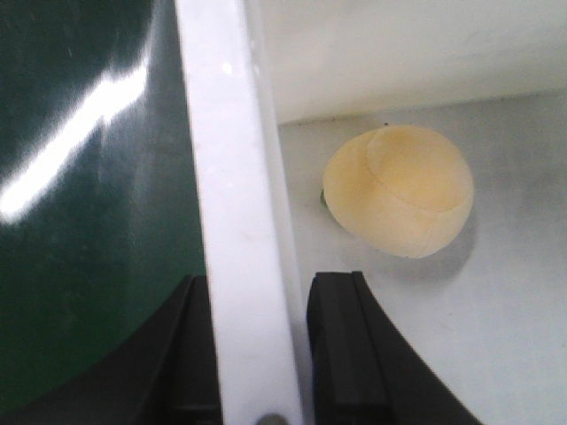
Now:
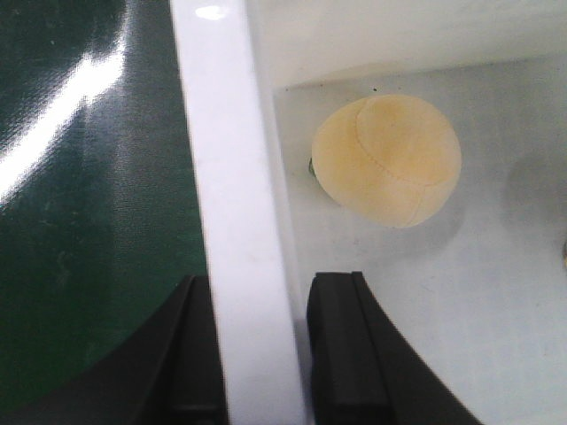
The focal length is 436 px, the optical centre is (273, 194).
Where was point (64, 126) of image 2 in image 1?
[78, 148]
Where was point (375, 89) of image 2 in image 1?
[386, 123]
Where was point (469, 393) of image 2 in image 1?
out of view
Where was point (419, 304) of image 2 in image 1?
[428, 341]
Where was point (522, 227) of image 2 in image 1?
[537, 264]
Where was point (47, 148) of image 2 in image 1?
[58, 172]
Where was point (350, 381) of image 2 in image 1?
on the gripper
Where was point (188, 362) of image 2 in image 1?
on the gripper
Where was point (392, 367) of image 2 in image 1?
on the gripper
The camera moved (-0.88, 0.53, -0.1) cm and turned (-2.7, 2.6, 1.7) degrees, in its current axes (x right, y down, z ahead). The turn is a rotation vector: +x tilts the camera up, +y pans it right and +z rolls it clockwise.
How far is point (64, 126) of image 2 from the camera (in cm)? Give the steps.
Same point in image 1: (78, 148)
Lens distortion: small
Corrected for the turn = (78, 148) rotated by (2.7, -2.6, -1.7) degrees = (51, 132)
Parallax in x = 51 - 64 = -13 px
Pixels from centre = 51 - 273 = -222 px
Depth = (focal length · move right - pixels from centre · move ahead) / parallax = (436 · (-0.88) - (-222) · (-0.1)) / (-13) = (-383.68 - 22.2) / (-13) = -405.88 / (-13) = 31.2 cm
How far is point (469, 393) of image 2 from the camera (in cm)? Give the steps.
Same point in image 1: out of view, so can't triangulate
Depth ≈ 30.3 cm
